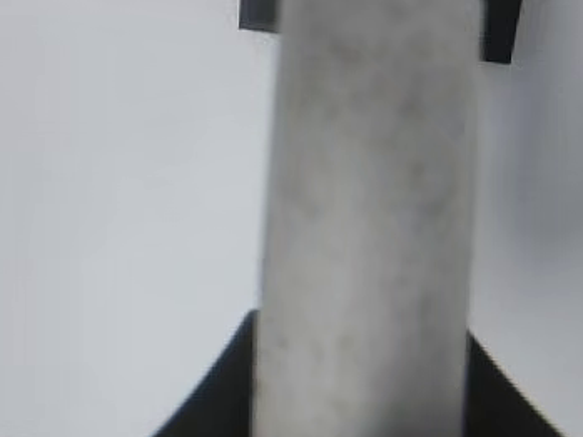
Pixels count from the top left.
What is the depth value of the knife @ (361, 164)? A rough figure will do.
9 centimetres
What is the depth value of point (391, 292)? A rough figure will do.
9 centimetres
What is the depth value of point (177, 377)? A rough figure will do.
29 centimetres
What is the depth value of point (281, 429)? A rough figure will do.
9 centimetres
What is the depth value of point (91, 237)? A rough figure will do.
27 centimetres
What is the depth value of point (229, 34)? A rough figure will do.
24 centimetres
